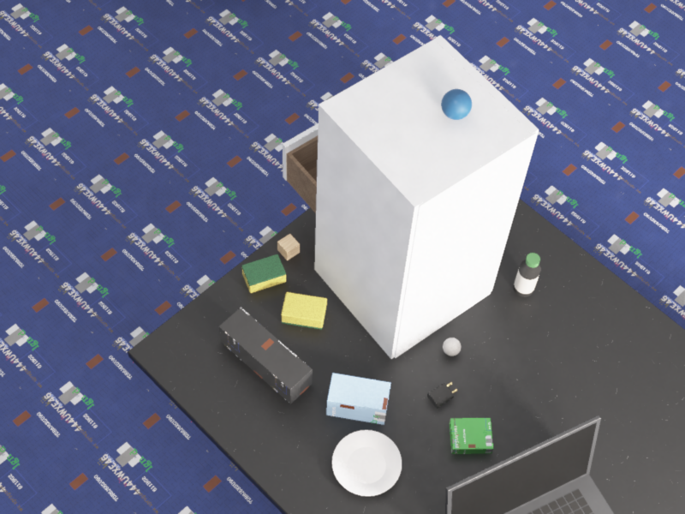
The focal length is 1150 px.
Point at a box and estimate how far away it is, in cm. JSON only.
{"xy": [471, 436], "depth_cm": 239.9}
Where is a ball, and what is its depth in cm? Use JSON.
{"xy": [456, 104], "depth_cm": 206.9}
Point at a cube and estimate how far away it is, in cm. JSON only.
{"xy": [288, 247], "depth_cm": 261.6}
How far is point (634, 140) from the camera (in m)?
3.717
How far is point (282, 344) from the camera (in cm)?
244.5
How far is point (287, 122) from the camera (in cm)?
370.8
